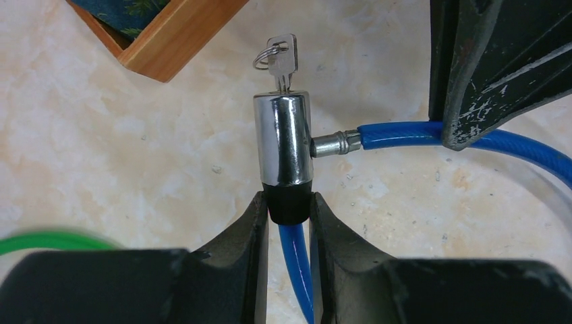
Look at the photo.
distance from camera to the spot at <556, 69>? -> About 0.104 m.
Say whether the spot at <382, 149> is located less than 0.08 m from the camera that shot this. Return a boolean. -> False
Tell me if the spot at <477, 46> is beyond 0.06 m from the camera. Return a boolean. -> True
